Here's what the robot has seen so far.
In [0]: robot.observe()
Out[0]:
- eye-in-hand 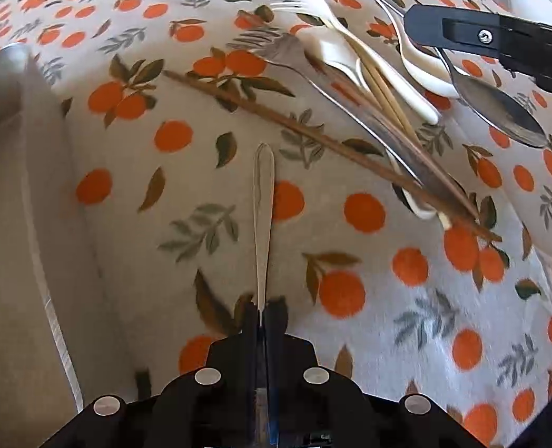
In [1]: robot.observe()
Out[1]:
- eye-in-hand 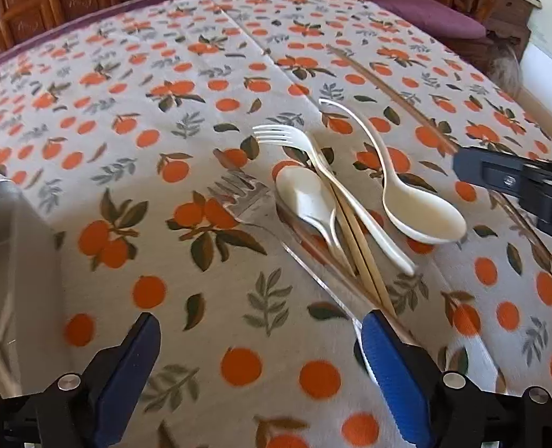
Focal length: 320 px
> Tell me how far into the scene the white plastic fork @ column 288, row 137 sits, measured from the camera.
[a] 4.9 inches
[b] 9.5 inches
[b] 9.5 inches
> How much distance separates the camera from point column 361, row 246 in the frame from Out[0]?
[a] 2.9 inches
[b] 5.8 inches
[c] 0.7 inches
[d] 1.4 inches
[b] 5.8 inches
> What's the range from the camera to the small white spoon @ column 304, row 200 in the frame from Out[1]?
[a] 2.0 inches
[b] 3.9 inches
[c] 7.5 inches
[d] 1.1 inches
[c] 7.5 inches
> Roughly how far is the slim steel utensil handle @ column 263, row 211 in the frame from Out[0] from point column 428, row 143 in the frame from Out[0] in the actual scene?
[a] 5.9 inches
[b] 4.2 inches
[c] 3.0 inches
[b] 4.2 inches
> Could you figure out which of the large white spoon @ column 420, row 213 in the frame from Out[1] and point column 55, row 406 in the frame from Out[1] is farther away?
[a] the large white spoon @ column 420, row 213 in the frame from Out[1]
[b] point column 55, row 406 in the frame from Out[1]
[a] the large white spoon @ column 420, row 213 in the frame from Out[1]
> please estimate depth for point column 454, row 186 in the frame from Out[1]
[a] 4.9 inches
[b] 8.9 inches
[b] 8.9 inches
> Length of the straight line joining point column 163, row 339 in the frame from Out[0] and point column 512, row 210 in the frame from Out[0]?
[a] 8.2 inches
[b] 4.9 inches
[a] 8.2 inches
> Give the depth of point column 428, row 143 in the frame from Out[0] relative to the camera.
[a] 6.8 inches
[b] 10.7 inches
[a] 6.8 inches
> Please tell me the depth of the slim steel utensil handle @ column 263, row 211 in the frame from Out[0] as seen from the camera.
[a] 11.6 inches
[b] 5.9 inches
[b] 5.9 inches
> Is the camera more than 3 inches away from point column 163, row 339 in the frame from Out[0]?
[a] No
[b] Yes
[b] Yes
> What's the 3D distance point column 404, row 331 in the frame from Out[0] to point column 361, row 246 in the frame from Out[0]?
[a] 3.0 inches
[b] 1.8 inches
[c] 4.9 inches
[b] 1.8 inches
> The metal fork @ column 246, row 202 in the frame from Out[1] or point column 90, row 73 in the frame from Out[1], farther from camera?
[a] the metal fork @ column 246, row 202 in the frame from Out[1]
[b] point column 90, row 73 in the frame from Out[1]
[b] point column 90, row 73 in the frame from Out[1]
